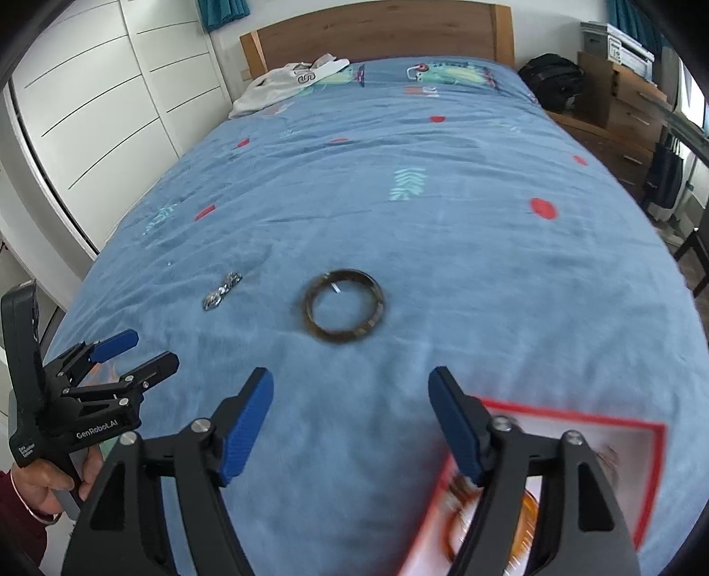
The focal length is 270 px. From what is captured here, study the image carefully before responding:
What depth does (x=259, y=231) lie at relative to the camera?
1.144 ft

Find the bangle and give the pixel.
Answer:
(344,305)

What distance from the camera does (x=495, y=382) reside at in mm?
184

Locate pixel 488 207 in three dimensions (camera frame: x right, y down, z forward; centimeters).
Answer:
(18.0, -11.9, 30.8)

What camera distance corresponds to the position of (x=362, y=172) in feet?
1.315

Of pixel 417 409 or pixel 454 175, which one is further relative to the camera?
pixel 454 175

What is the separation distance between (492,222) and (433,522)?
0.312m

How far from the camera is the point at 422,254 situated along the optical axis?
0.900ft

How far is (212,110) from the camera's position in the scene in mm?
1274

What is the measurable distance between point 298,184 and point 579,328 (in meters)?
0.431

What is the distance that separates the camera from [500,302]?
0.224 m

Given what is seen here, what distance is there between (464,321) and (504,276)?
7.1 cm

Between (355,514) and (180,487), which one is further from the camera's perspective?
(355,514)

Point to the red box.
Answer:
(637, 435)

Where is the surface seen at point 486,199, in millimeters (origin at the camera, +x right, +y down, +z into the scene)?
(184, -134, 318)

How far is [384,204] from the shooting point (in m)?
0.338

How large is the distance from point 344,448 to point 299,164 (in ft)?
1.527

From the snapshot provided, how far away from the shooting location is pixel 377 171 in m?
0.394

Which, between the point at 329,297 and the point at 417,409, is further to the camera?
the point at 329,297
